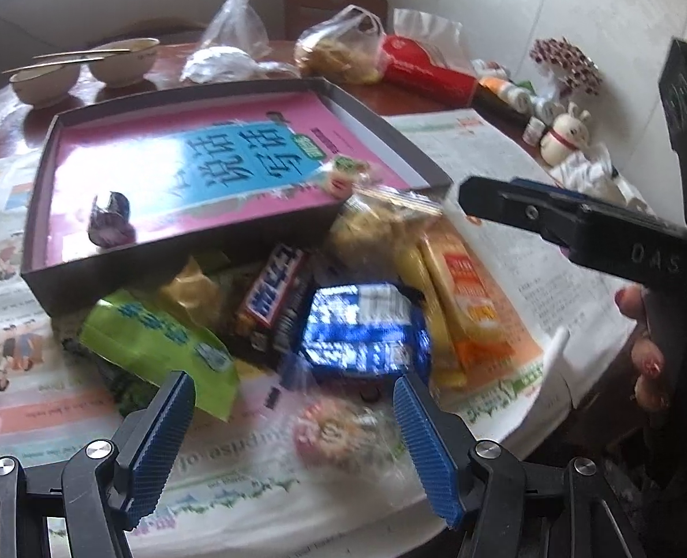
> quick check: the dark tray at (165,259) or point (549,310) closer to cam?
the dark tray at (165,259)
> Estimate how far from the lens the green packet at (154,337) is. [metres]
0.140 m
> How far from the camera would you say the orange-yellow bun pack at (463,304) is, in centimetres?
20.0 cm
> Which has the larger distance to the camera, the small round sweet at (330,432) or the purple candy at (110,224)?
the purple candy
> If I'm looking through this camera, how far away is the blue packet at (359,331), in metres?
0.168 m
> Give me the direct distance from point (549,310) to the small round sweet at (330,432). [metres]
0.219 m
